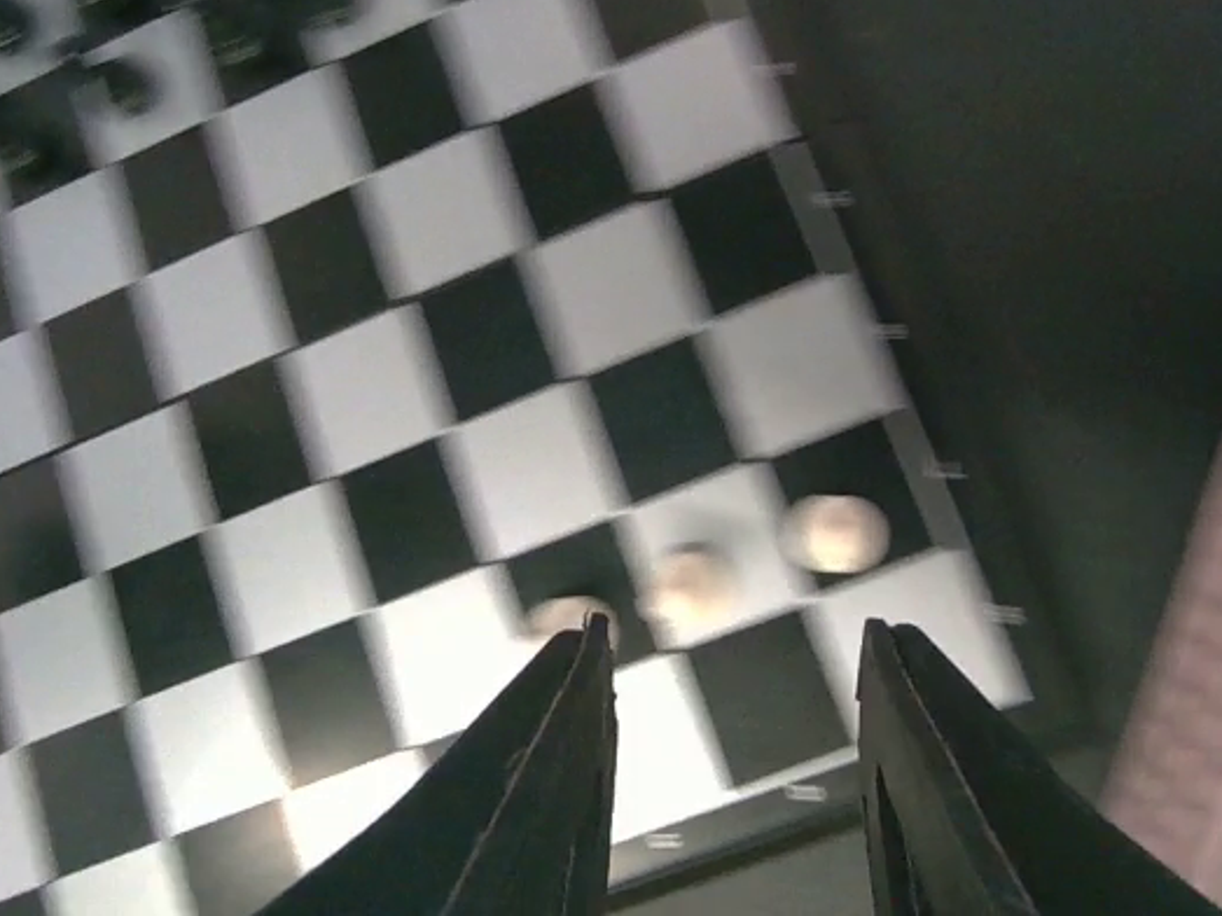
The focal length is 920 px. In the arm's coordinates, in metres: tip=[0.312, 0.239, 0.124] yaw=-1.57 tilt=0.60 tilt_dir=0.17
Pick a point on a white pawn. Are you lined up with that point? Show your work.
White pawn: at (832, 531)
Going straight down, the gripper lands at: (790, 578)
Error right in the picture ≈ 0.009 m
Error up in the picture ≈ 0.010 m
Picture right, in the arm's axes = (cos(yaw), sin(yaw)) = (cos(-1.57), sin(-1.57)) = (0.001, -1.000)
Picture up, in the arm's axes = (-sin(yaw), cos(yaw)) = (1.000, 0.001)
Move = error right · picture right + error up · picture up = 0.009 · (0.001, -1.000) + 0.010 · (1.000, 0.001) = (0.010, -0.009) m
New position = tip + move = (0.312, 0.239) + (0.010, -0.009) = (0.322, 0.230) m
Length of the move = √(0.010² + (-0.009)²) = 0.013 m
Lined up (within 0.02 m)? 0.013 < 0.02, so yes
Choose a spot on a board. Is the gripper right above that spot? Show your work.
Board: at (382, 344)
Going straight down, the gripper lands at: (790, 578)
Error right in the picture ≈ -0.094 m
Error up in the picture ≈ 0.052 m
Picture right, in the arm's axes = (cos(yaw), sin(yaw)) = (cos(-1.57), sin(-1.57)) = (0.001, -1.000)
Picture up, in the arm's axes = (-sin(yaw), cos(yaw)) = (1.000, 0.001)
Move = error right · picture right + error up · picture up = -0.094 · (0.001, -1.000) + 0.052 · (1.000, 0.001) = (0.052, 0.094) m
New position = tip + move = (0.312, 0.239) + (0.052, 0.094) = (0.364, 0.333) m
Length of the move = √(0.052² + 0.094²) = 0.107 m
Lined up (within 0.02 m)? 0.107 ≥ 0.02, so no
